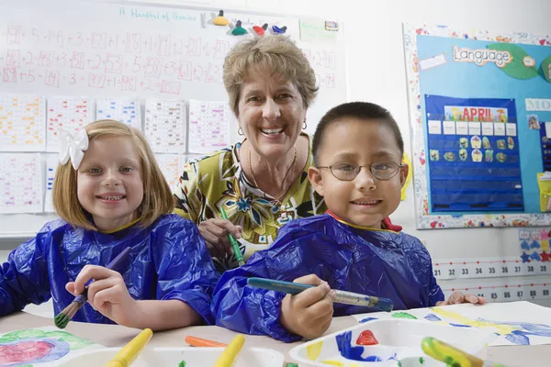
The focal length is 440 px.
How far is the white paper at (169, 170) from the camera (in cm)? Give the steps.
Edges: (173, 154), (173, 192)
Actual size ≈ 19.1 cm
Size in the image = 192 − 154 = 38 px
Depth = focal length × actual size / size in the image = 440 × 19.1 / 38 = 221.2 cm
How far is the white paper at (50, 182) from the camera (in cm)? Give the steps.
Edges: (52, 153), (50, 212)
Actual size ≈ 27.5 cm
Size in the image = √((52 − 50)² + (212 − 153)²) = 59 px
Depth = focal length × actual size / size in the image = 440 × 27.5 / 59 = 205.1 cm
